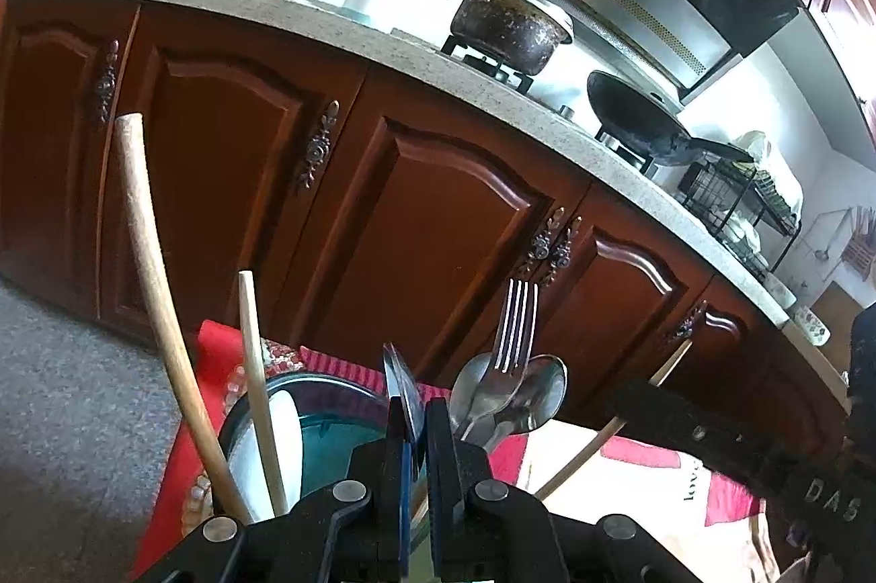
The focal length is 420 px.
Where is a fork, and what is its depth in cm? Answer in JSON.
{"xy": [511, 354], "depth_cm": 18.8}
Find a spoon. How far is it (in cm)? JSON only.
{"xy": [537, 399], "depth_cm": 17.5}
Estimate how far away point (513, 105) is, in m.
0.53
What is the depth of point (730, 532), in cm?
41.4
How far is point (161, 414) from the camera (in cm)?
75.3
